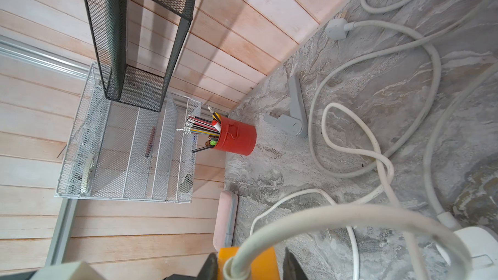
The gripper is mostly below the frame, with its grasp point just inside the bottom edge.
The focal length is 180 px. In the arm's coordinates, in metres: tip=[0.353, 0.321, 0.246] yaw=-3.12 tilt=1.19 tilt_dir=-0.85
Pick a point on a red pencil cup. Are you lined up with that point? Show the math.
Red pencil cup: pixel (237, 140)
Going straight down, the gripper lands at: (426, 245)
Error right in the image ≈ -0.339 m
Error up in the image ≈ 0.231 m
Image right, in the arm's axes = (cos(yaw), sin(yaw)) = (cos(-3.12), sin(-3.12)) = (-1.000, -0.022)
Image up, in the arm's axes = (-sin(yaw), cos(yaw)) = (0.022, -1.000)
Move = error right * image right + error up * image up = -0.339 * (-1.000, -0.022) + 0.231 * (0.022, -1.000) = (0.344, -0.224) m
New position = tip + move = (0.353, 0.321) + (0.344, -0.224) = (0.697, 0.097) m
Length of the move = sqrt(0.344^2 + (-0.224)^2) = 0.411 m
Lined up (within 0.02 m)? 0.411 >= 0.02, so no
